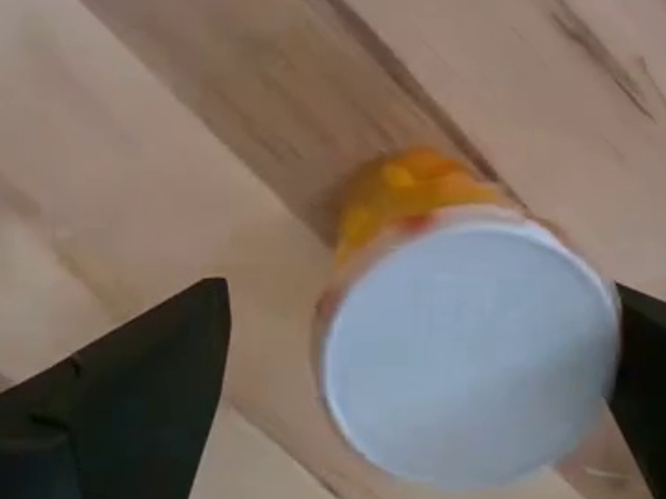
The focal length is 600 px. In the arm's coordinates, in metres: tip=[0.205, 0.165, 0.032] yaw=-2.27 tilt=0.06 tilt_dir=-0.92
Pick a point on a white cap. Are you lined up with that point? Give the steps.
White cap: at (470, 355)
Spot straight below the gripper: (418, 300)
Gap right in the image ≈ 0.006 m
Gap up in the image ≈ 0.001 m
Image right, in the arm's axes = (cos(yaw), sin(yaw)) = (cos(-2.27), sin(-2.27)) = (-0.644, -0.765)
Image up, in the arm's axes = (-sin(yaw), cos(yaw)) = (0.765, -0.644)
Move = gap right × image right + gap up × image up = 0.006 × (-0.644, -0.765) + 0.001 × (0.765, -0.644) = (-0.003, -0.005) m
Target = tip + move = (0.205, 0.165) + (-0.003, -0.005) = (0.202, 0.160) m
Distance to move = √((-0.003)² + (-0.005)²) = 0.006 m
Lined up (within 0.02 m)? 0.006 < 0.02, so yes
